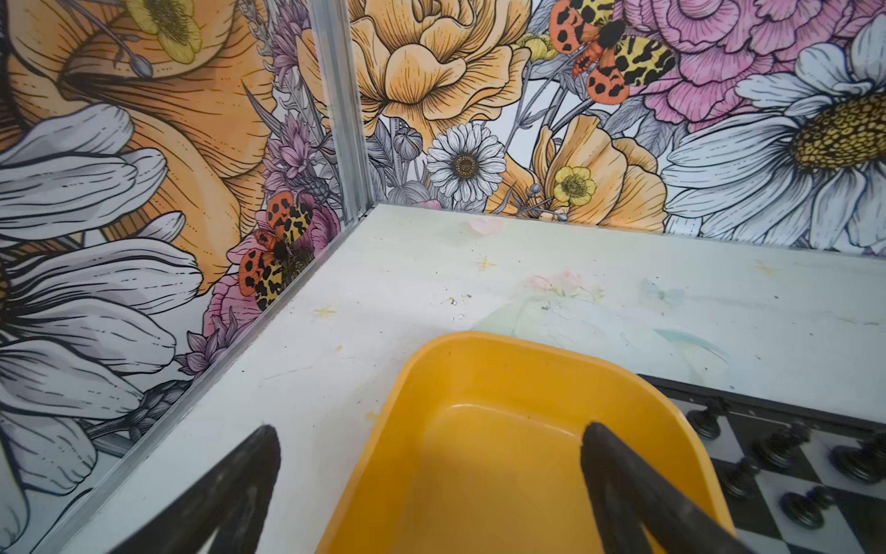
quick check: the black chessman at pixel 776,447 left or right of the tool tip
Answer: right
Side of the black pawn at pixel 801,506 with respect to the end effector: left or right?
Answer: right
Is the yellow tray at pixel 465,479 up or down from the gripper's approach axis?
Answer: down
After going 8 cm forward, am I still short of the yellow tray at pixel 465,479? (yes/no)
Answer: No
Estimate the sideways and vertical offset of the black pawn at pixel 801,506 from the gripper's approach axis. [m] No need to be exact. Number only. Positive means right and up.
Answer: [+0.20, -0.10]
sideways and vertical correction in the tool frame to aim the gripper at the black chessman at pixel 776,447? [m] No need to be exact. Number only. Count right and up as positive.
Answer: [+0.22, -0.09]
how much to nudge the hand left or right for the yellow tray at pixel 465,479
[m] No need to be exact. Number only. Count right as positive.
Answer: +0.02
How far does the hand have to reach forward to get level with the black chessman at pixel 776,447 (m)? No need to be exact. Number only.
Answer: 0.06
